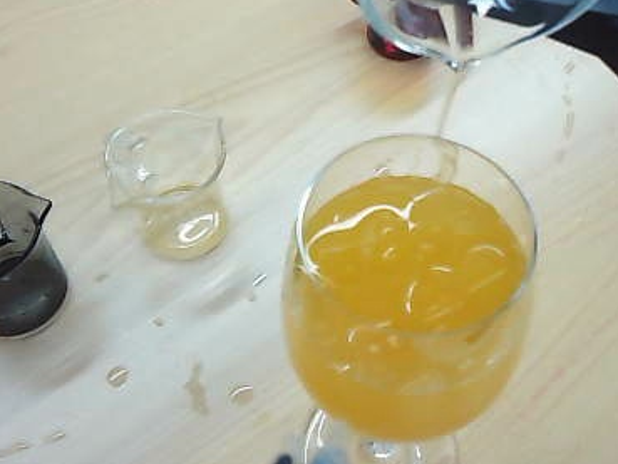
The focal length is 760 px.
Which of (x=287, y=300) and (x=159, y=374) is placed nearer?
(x=287, y=300)

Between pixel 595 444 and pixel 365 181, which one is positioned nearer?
pixel 365 181

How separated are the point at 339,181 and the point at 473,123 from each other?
26.4 centimetres

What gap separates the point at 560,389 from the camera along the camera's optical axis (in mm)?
384

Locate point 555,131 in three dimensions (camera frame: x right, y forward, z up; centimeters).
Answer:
(15.8, 47.4, 6.4)

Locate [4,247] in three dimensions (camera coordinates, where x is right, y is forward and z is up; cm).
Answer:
(-15.4, 40.4, -0.7)

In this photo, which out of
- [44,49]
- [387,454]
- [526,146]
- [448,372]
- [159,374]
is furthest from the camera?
[44,49]

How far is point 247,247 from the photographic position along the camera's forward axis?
0.434 meters

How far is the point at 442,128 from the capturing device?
477 mm

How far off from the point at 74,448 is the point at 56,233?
12.4 centimetres

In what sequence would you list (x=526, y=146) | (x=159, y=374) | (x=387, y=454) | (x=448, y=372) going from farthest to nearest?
(x=526, y=146) → (x=159, y=374) → (x=387, y=454) → (x=448, y=372)

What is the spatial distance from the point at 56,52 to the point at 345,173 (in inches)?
13.70

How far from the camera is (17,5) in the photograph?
54.5 centimetres

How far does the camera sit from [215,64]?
51.1 cm

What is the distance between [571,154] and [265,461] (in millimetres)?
259

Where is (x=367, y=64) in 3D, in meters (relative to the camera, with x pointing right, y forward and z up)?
(0.039, 0.508, 0.114)

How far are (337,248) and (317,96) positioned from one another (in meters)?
0.283

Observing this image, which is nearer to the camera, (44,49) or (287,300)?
(287,300)

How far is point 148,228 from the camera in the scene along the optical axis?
1.449 ft

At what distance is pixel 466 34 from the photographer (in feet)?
0.568

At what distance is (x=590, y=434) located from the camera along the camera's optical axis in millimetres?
371

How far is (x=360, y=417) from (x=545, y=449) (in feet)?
0.610

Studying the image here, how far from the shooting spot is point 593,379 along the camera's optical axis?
1.265 ft
